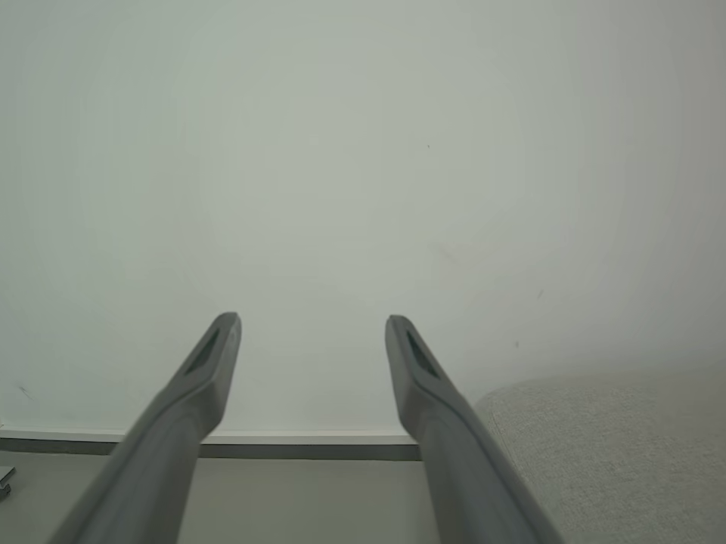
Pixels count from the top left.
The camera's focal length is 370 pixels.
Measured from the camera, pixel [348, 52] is 53.4cm away.
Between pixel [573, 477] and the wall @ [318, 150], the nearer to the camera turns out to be pixel [573, 477].
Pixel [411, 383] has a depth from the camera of 8.6cm.
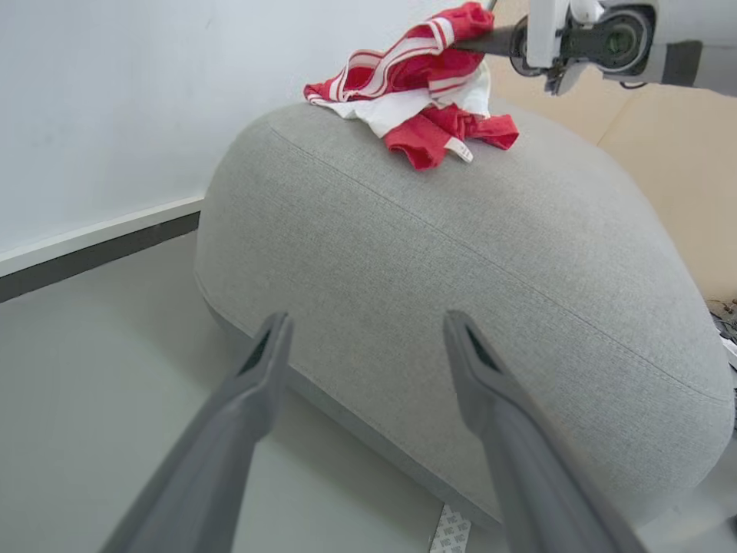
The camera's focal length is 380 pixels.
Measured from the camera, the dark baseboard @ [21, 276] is 45.8cm away.
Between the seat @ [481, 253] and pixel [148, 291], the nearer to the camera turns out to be the seat @ [481, 253].
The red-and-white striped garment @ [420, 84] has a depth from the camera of 38.1cm.
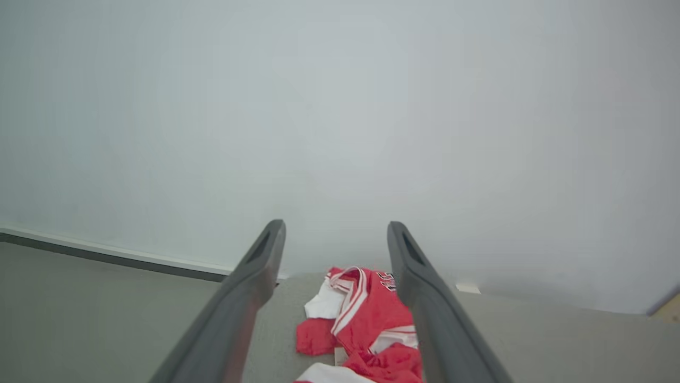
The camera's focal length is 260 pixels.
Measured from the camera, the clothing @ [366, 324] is 33.1cm away.
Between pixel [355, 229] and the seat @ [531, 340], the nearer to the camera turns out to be the seat @ [531, 340].
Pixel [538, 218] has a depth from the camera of 67.3cm.
